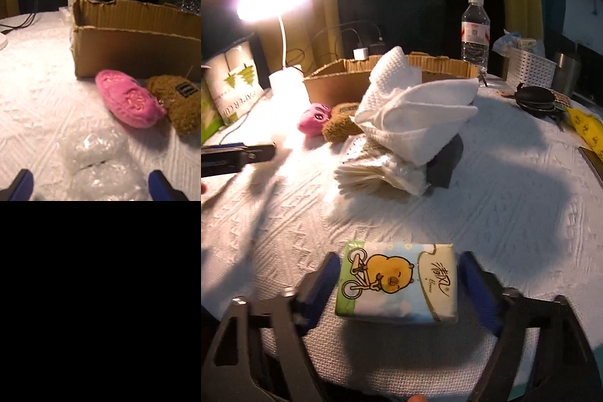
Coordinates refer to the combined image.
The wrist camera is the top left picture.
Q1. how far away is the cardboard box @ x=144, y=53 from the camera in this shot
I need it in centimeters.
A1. 19 cm.

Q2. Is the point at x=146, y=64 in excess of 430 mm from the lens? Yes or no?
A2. No.

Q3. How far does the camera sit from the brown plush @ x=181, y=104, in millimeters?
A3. 160 mm.

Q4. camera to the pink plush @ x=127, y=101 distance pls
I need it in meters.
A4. 0.15 m.

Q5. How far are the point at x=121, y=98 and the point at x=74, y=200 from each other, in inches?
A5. 4 in.

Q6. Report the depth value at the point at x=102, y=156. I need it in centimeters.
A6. 11 cm.

